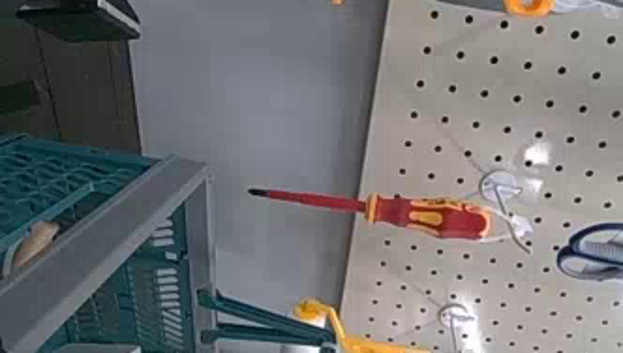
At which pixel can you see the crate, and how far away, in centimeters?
(154,291), 36.1 centimeters

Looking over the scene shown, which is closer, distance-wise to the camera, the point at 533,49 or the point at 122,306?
the point at 533,49

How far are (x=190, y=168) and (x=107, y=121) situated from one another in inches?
8.26

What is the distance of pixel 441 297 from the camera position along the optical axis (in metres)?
0.458

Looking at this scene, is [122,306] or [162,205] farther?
[122,306]

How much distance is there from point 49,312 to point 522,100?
36.6cm

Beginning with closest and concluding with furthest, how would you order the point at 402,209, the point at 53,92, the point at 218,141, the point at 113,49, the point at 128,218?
the point at 128,218
the point at 402,209
the point at 53,92
the point at 113,49
the point at 218,141

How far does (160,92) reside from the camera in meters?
0.458

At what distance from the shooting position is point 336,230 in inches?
18.97

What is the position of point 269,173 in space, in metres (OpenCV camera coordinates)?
(-0.047, -0.003, 0.472)

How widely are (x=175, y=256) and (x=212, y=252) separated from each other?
0.133 ft

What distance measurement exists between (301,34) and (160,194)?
0.227 metres

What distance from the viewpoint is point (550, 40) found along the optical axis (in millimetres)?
328

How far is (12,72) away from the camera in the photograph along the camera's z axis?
0.318m

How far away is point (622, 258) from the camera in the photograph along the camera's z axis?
29.8 cm

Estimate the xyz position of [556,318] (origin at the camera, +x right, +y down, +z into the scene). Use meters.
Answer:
(0.282, 0.163, 0.440)

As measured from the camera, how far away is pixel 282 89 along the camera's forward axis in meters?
0.426

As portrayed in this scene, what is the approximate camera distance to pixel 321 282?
0.521m
